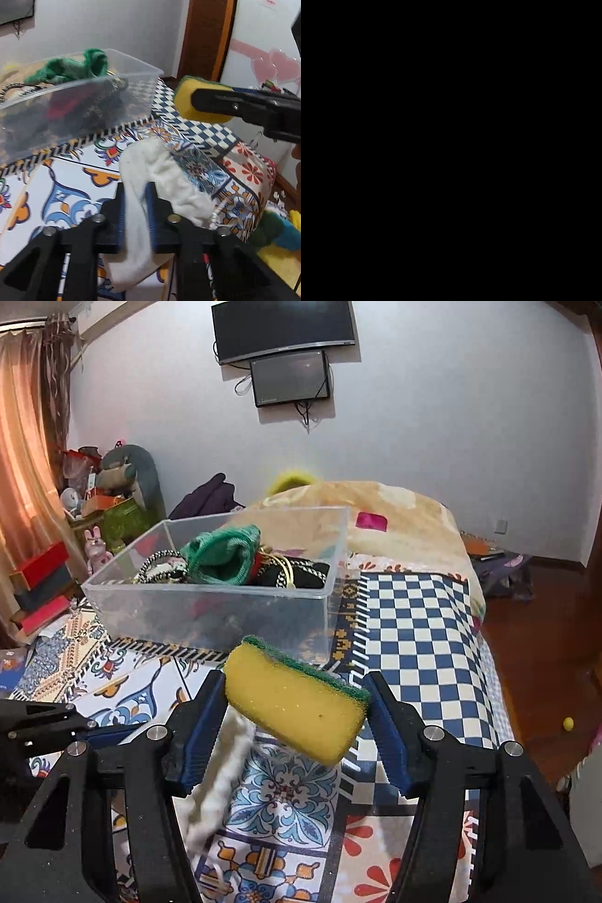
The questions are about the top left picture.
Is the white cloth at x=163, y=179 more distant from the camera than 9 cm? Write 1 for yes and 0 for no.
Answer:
1
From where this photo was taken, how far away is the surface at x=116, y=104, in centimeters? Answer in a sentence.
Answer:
The surface at x=116, y=104 is at a depth of 18.3 cm.
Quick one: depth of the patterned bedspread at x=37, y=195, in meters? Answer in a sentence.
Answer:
From where the picture was taken, the patterned bedspread at x=37, y=195 is about 0.124 m away.
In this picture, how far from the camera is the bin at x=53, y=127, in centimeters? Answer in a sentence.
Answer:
The camera sees the bin at x=53, y=127 at a depth of 15.1 cm.
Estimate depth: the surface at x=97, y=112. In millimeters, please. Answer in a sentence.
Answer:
In camera coordinates, the surface at x=97, y=112 has a depth of 176 mm.
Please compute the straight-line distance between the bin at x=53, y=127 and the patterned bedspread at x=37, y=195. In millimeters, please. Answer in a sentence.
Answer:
Going straight from the bin at x=53, y=127 to the patterned bedspread at x=37, y=195 covers 75 mm.
